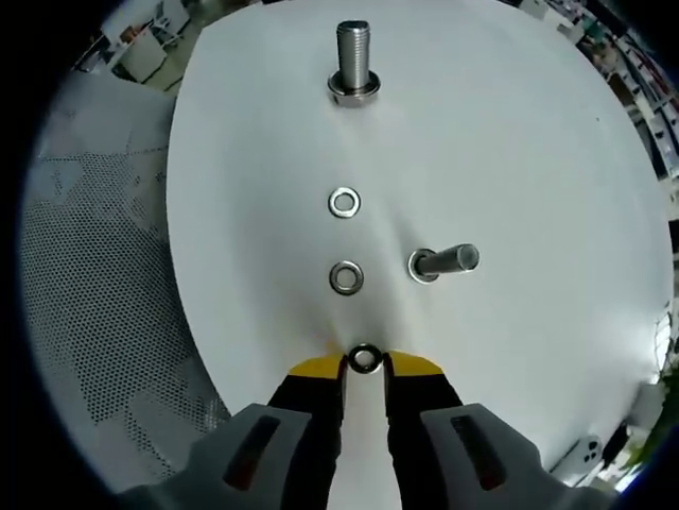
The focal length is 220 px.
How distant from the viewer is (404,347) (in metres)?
0.122

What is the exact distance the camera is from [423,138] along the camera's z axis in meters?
0.136

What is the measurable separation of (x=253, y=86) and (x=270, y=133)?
0.071 meters

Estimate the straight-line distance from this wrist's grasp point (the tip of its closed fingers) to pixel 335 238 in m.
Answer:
0.069

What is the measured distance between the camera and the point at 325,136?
136mm

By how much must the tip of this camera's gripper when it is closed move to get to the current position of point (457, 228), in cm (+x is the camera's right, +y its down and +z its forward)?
(5.1, -7.2, 0.1)

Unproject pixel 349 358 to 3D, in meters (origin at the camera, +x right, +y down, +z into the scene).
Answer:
(-0.004, 0.060, 0.120)

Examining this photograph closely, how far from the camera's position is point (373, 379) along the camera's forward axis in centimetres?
12.0

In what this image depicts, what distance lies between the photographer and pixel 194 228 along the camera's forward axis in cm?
13.1

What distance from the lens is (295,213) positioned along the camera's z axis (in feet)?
0.428

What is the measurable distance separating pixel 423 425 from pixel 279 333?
9.8cm

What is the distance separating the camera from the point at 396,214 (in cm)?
13.0

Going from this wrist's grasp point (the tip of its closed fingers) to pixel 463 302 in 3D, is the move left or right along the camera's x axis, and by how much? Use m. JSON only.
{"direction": "right", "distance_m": 0.053}

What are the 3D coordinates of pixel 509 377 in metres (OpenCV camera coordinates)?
(0.112, 0.090, 0.118)

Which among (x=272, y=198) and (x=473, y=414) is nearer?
(x=473, y=414)

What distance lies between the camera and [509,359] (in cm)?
12.0

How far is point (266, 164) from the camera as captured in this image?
0.441 ft

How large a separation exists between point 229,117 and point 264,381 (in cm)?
20.5

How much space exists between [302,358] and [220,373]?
0.067 meters

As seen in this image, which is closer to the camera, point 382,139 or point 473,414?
point 473,414

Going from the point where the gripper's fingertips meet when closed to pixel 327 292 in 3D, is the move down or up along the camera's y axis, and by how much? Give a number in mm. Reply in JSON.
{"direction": "up", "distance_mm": 34}

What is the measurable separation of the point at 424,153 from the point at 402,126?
26mm

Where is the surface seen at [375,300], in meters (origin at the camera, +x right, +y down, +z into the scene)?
(0.010, 0.025, 0.125)

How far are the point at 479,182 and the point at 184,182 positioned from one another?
224 millimetres
